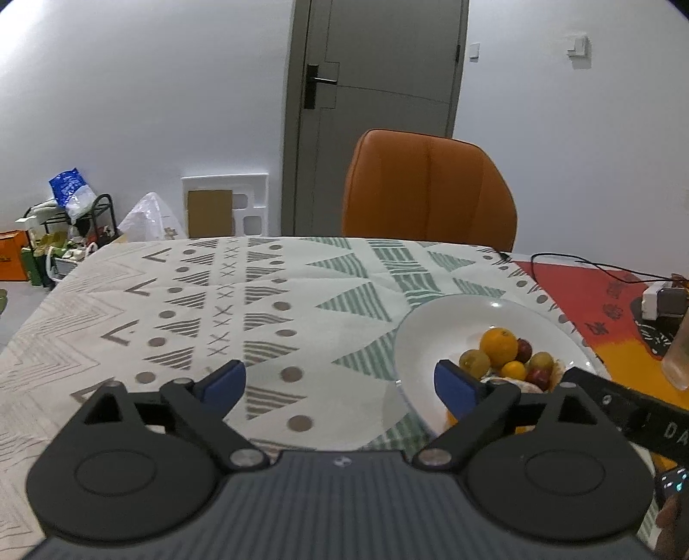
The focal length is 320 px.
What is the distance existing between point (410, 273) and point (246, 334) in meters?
0.226

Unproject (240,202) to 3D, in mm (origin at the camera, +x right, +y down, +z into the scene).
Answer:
(-531, -447, 1584)

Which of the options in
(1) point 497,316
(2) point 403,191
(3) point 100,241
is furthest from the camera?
(3) point 100,241

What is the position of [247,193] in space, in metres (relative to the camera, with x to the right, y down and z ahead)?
(-0.491, -0.490, 1.568)

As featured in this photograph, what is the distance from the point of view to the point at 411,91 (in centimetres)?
141.5

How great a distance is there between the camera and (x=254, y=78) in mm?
1275

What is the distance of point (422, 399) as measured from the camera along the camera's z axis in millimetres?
221

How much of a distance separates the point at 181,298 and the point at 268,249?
15.3cm

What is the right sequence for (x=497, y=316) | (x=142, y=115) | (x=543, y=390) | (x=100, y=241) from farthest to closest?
(x=100, y=241), (x=142, y=115), (x=497, y=316), (x=543, y=390)

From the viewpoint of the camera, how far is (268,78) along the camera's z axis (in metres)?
1.288

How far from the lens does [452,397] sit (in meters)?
0.124

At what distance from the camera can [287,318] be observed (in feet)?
1.049

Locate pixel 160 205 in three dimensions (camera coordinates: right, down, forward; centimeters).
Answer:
(-91.0, -41.5, 138.7)

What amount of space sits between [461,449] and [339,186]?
5.557 feet

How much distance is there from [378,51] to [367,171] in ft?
3.719

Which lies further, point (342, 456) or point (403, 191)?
point (403, 191)

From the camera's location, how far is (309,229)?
175.5 cm

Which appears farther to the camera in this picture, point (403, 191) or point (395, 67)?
point (395, 67)

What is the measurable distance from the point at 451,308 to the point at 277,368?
0.177 m

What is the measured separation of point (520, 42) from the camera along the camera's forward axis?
2.877 ft

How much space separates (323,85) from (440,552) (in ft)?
5.495

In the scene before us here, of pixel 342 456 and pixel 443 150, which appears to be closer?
pixel 342 456

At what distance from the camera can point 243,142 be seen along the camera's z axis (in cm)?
144.3
